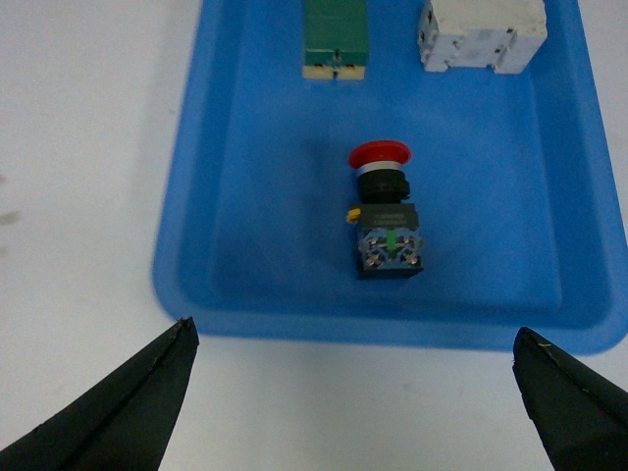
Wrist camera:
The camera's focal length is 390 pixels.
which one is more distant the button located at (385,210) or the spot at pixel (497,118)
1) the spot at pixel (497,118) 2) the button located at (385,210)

1

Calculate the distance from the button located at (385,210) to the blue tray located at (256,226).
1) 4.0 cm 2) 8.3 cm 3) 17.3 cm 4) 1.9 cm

2

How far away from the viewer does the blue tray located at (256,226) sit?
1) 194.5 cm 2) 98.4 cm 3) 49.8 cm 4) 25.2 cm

4

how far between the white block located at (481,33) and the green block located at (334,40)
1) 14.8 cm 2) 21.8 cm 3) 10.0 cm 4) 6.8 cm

3

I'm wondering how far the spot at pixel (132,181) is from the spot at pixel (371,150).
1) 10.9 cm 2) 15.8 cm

2

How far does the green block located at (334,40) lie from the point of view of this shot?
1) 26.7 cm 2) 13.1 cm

1

